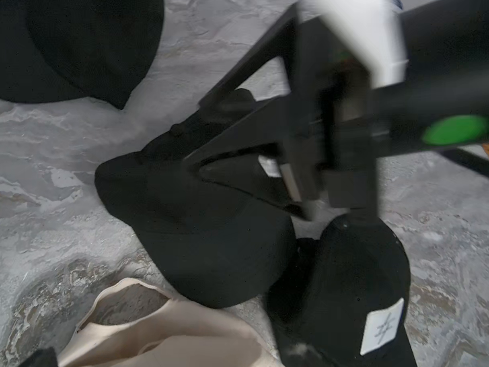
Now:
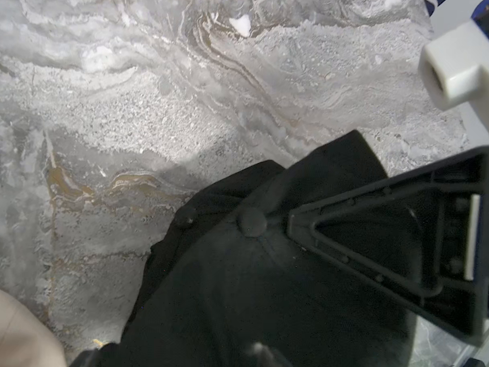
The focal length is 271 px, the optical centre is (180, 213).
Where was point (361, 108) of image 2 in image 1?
[420, 197]
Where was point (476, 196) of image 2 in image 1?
moved
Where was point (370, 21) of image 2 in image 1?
hidden
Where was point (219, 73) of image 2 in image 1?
hidden
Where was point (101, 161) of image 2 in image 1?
hidden
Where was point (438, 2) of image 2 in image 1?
hidden
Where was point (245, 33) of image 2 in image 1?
hidden
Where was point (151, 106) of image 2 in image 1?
hidden
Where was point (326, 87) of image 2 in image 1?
[391, 186]
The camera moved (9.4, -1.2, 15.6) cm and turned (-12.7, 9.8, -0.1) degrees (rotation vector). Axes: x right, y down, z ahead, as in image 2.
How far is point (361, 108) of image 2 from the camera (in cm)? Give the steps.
Same point in image 1: (420, 197)
Lens distortion: small, but non-square pixels can throw off triangulation
Depth: about 28.0 cm
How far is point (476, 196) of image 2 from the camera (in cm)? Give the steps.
Same point in image 1: it moved, so can't triangulate
Depth: about 10.4 cm
